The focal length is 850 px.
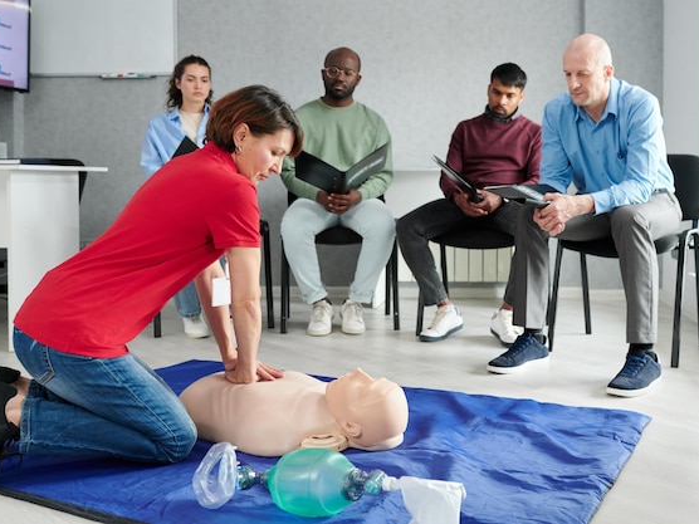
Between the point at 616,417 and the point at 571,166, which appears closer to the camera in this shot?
the point at 616,417

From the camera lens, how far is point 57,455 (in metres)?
2.01

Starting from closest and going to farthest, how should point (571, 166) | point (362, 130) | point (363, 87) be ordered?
point (571, 166), point (362, 130), point (363, 87)

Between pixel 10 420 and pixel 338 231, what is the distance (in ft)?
7.04

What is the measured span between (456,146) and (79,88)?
2.53 metres

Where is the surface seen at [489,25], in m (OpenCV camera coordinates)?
(0.81, -1.37, 4.90)

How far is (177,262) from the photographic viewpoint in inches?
71.9

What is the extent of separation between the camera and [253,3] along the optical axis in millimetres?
5017

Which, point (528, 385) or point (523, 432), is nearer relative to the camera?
point (523, 432)

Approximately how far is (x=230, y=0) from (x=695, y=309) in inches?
122

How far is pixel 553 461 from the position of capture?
6.39ft

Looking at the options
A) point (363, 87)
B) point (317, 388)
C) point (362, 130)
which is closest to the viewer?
point (317, 388)

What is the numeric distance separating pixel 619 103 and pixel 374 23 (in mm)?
2317

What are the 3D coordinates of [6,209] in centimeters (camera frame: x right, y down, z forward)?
(-136, -21, 339)

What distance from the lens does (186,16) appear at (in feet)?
16.5

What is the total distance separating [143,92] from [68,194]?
1.59 meters

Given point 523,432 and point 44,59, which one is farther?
point 44,59

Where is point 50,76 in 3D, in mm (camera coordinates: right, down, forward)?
(-1805, -1125, 5149)

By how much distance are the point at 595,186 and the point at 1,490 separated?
7.32ft

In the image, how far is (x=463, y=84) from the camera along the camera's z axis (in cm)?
493

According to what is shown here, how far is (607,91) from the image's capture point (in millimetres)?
2945

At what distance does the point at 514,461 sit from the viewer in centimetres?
195

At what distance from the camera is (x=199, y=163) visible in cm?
185
